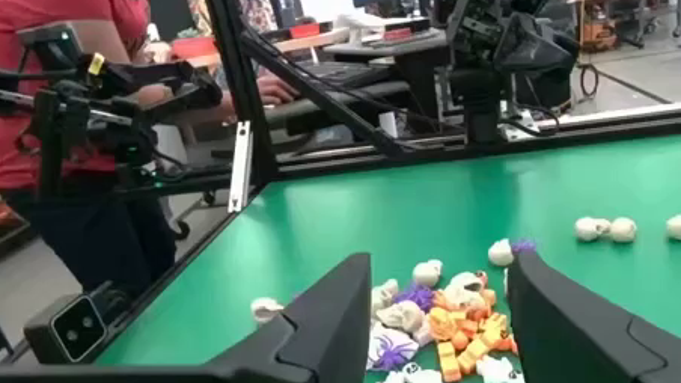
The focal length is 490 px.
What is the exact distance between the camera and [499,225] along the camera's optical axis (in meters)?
0.471

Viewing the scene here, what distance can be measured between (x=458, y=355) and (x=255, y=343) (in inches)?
11.45

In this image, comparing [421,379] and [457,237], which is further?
[457,237]

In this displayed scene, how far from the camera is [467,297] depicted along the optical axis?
1.196 ft

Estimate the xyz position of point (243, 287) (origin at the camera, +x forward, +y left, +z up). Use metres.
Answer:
(0.472, 0.090, -0.090)

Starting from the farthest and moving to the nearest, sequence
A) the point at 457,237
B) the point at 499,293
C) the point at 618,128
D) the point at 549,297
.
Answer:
the point at 618,128, the point at 457,237, the point at 499,293, the point at 549,297

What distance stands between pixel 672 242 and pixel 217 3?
0.594 m

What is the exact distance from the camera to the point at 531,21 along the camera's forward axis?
21.49 inches

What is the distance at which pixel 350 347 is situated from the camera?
7.9 cm

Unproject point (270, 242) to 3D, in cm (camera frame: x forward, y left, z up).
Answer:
(54.6, 7.5, -5.5)

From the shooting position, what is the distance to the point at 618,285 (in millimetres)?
352

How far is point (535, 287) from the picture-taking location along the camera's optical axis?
84 millimetres

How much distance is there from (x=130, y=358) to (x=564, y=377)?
0.407m

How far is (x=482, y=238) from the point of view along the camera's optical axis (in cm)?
45.8

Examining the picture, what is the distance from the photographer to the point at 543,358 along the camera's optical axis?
81 mm

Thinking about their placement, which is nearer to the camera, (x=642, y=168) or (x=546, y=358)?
(x=546, y=358)

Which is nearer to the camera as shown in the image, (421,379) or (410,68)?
(421,379)

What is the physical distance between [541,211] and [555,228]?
35 millimetres

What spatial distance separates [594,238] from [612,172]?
0.148m

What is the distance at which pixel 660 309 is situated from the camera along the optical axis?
0.320 m

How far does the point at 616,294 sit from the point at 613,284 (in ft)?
0.044

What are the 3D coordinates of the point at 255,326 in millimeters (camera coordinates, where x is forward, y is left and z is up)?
(414, 69, -111)

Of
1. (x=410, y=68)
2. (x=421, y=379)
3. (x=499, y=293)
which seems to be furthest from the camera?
(x=410, y=68)
